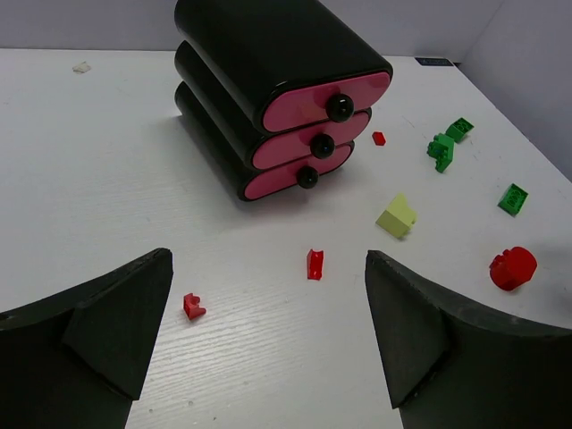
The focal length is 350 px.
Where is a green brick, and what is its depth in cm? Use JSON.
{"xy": [513, 200], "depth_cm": 58.6}
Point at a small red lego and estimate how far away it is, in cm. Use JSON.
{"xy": [513, 267], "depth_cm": 46.9}
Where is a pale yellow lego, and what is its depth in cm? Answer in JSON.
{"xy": [398, 218], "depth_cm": 47.2}
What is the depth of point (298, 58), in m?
0.356
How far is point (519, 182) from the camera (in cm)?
63.9
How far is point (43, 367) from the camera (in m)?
0.071
